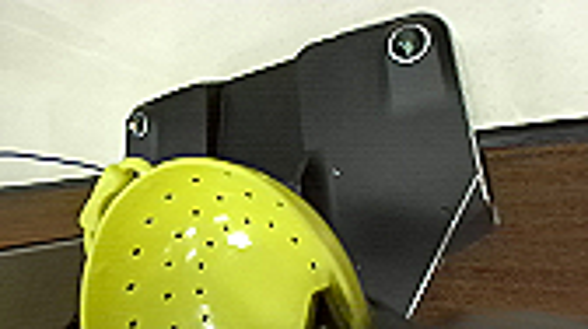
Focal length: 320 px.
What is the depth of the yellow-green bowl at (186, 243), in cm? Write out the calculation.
Real size ~ 11.0 cm
Edge pixels: (85, 243), (337, 243)
Size in pixels = 337 - 85 = 252 px
Depth = focal length * real size / size in pixels = 320 * 11.0 / 252 = 14.0 cm
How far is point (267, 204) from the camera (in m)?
0.141
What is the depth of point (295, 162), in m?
0.517
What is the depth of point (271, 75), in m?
0.587
